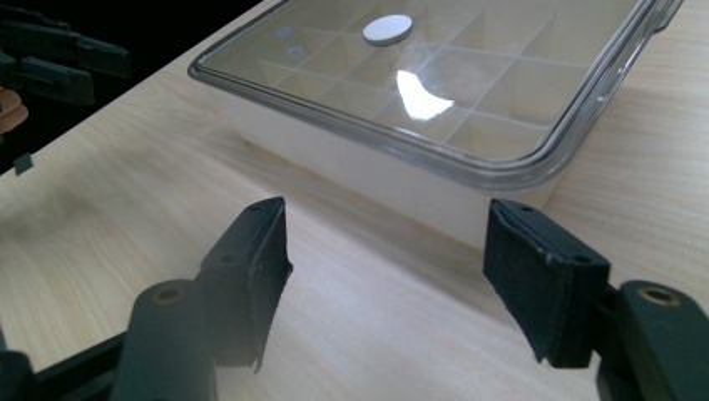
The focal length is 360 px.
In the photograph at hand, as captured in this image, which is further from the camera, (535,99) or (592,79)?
(535,99)

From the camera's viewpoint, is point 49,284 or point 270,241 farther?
point 49,284

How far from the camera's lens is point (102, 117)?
497 mm

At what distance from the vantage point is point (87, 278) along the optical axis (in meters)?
0.293

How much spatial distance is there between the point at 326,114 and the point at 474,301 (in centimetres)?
13.0

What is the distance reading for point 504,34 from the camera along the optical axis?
304mm

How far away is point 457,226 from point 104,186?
364 mm

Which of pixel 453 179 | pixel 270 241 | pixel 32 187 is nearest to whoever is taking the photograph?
pixel 270 241

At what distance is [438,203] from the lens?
20.0cm

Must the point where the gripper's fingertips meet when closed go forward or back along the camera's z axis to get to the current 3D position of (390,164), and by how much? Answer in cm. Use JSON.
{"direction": "forward", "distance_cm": 8.9}

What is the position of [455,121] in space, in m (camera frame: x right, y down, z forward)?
(0.066, -0.051, 0.235)

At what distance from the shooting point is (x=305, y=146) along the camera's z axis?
0.857ft

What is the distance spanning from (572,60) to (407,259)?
209mm

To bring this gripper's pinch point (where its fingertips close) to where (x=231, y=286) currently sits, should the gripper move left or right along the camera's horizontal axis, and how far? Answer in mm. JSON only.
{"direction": "left", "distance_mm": 32}

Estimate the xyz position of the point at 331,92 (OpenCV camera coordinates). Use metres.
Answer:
(-0.017, -0.085, 0.289)

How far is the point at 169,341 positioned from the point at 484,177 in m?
0.133

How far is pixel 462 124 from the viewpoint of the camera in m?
0.223

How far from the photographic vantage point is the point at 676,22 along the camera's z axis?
1.007 feet

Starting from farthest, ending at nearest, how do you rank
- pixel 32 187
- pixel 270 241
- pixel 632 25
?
pixel 32 187 > pixel 632 25 > pixel 270 241

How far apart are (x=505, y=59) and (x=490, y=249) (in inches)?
8.05

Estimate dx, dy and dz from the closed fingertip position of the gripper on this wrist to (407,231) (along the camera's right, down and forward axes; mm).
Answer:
(26, 14, 126)

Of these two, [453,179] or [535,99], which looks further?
[535,99]

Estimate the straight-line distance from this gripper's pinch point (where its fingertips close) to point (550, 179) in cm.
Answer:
7.9

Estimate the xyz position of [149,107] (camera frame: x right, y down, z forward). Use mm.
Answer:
(-268, -121, 475)

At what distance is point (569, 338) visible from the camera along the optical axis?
7.2 cm

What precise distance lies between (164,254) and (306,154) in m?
0.139

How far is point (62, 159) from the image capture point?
1.471 feet
